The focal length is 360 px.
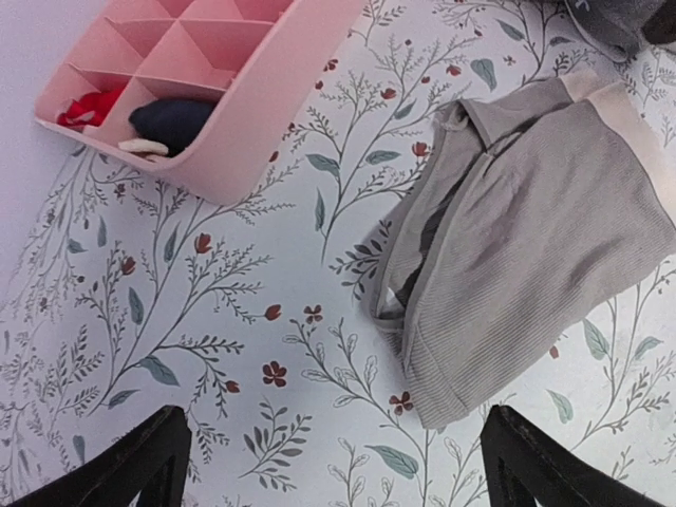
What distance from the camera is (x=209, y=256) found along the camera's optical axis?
0.798 feet

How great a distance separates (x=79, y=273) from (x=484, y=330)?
1.072 ft

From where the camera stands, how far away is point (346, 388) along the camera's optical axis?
0.665 feet

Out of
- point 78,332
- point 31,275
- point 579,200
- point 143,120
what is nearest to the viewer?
point 579,200

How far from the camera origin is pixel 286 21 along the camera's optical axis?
0.182 meters

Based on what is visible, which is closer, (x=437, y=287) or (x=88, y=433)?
(x=437, y=287)

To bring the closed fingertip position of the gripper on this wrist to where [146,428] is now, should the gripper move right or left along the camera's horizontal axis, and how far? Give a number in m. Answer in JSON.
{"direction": "left", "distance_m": 0.049}

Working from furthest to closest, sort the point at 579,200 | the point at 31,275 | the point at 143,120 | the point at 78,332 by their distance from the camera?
the point at 31,275
the point at 78,332
the point at 143,120
the point at 579,200

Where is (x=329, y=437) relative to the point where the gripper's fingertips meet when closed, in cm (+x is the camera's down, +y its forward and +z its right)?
(6.2, 10.3, -0.4)

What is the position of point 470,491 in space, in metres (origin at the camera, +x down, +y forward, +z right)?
(0.145, 0.171, 0.081)

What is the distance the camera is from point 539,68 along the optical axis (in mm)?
230

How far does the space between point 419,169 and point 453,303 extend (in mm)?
89

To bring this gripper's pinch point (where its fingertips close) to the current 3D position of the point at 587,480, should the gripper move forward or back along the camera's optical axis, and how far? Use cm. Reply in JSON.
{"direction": "back", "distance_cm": 4.3}

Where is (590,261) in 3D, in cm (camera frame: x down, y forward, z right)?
(0.8, 18.1, 15.5)

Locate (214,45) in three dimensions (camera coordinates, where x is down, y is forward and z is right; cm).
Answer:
(-16.2, 24.7, -9.6)

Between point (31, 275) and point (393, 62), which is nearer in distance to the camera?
point (393, 62)

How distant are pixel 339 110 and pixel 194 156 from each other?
0.404 ft

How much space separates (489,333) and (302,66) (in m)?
0.211

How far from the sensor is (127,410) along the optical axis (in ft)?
0.744

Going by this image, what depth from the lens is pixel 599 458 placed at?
0.156 metres

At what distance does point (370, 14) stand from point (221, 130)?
19.8 centimetres

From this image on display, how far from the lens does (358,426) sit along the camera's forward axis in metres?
0.195

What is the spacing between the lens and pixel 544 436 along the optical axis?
2.74 inches

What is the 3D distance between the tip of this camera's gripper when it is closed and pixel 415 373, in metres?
0.112

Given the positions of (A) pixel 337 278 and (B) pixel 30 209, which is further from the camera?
(B) pixel 30 209

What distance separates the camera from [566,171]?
0.206m

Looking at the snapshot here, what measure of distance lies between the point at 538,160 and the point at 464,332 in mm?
126
